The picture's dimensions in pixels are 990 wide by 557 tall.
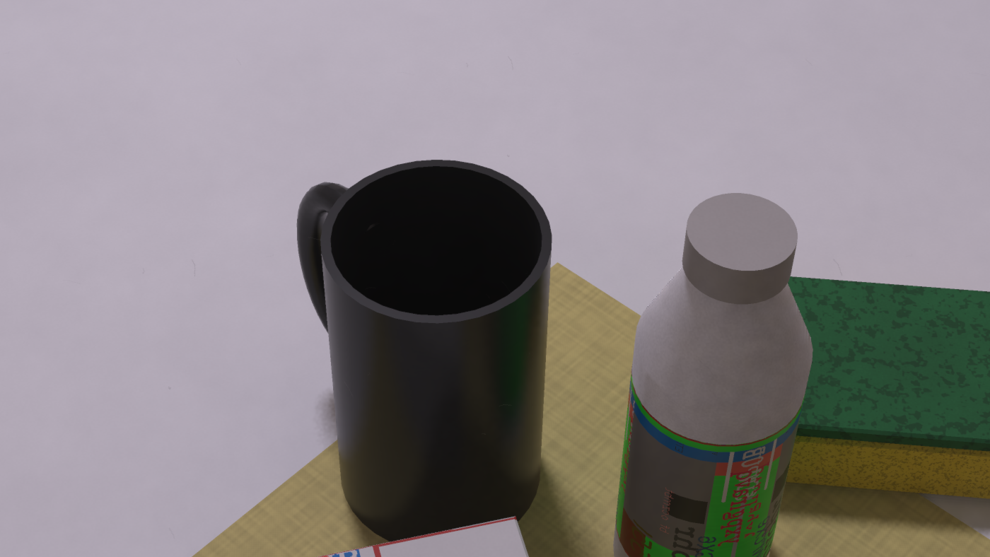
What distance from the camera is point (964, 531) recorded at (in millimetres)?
581

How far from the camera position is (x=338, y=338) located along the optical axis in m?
0.520

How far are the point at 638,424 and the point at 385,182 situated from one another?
0.356 ft

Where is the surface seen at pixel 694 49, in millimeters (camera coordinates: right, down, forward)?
(88, -101, 758)

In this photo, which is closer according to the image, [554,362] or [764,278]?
[764,278]

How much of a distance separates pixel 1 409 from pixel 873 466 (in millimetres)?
305

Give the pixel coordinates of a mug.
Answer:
[432,377]

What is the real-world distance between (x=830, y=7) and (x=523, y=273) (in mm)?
297

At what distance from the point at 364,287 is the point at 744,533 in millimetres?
144

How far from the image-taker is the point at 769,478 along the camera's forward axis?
0.512m

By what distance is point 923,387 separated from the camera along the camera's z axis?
58.2 cm

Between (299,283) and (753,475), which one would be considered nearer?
(753,475)

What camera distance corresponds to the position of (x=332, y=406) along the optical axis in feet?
2.019

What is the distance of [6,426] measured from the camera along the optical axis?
1.992 ft

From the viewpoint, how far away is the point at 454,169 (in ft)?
1.762

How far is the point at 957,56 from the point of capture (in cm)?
75.7

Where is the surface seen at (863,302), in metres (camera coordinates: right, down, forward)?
(0.130, 0.008, 0.609)

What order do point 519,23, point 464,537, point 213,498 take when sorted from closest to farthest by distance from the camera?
1. point 464,537
2. point 213,498
3. point 519,23
